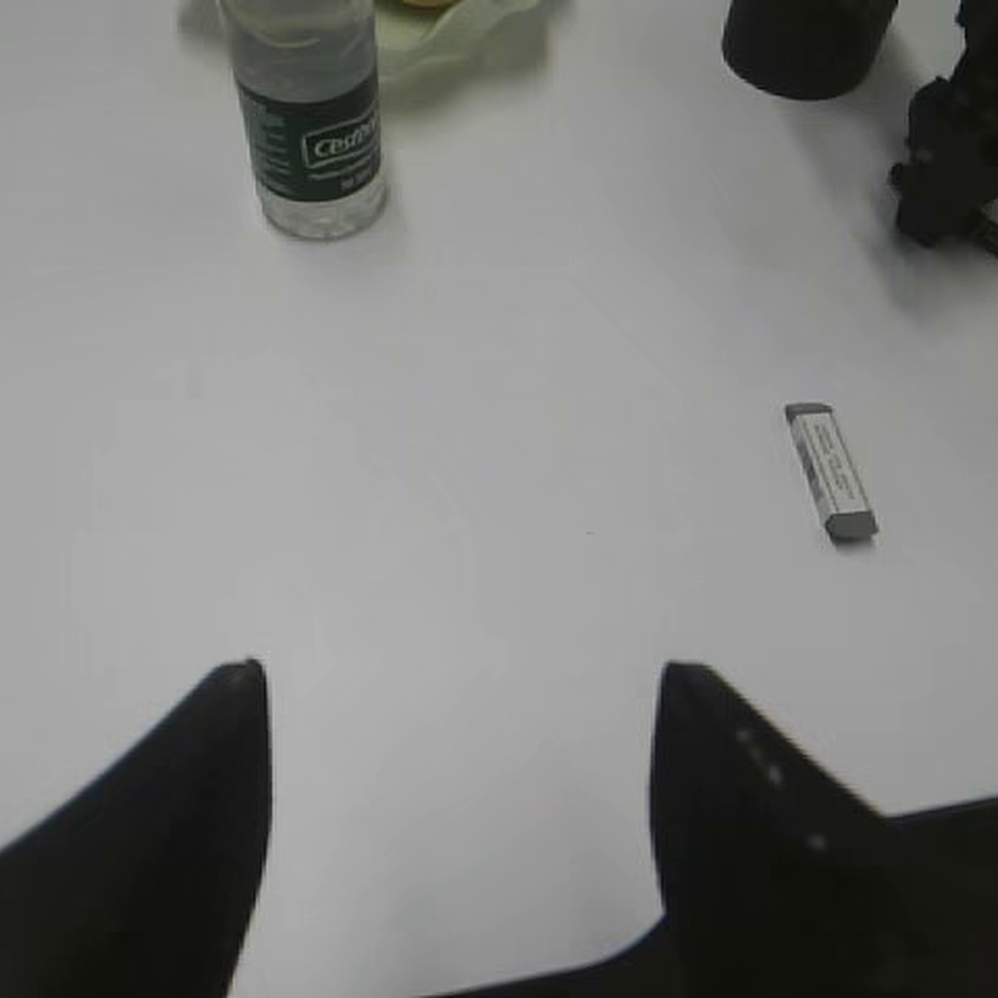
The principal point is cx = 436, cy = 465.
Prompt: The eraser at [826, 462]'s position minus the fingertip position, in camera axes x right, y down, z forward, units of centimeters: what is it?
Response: (14.7, -3.5, 27.5)

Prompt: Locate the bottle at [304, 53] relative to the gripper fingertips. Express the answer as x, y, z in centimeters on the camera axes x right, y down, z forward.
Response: (-5.3, -19.0, 26.8)

